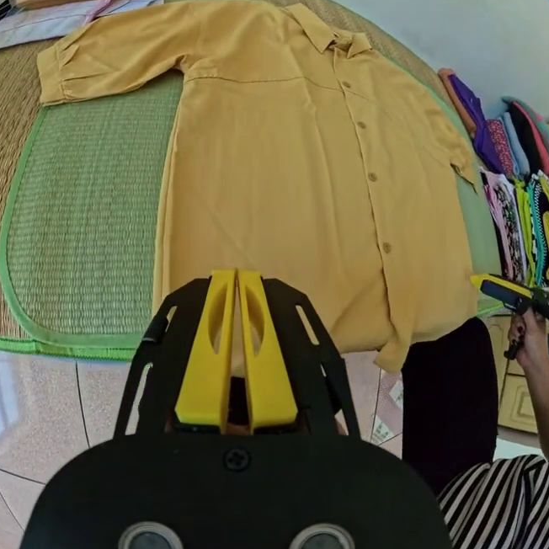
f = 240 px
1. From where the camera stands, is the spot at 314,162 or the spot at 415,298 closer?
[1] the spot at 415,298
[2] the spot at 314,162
2
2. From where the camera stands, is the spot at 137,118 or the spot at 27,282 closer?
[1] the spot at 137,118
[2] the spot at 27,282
2
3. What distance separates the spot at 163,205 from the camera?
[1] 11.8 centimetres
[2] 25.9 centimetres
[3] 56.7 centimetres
2
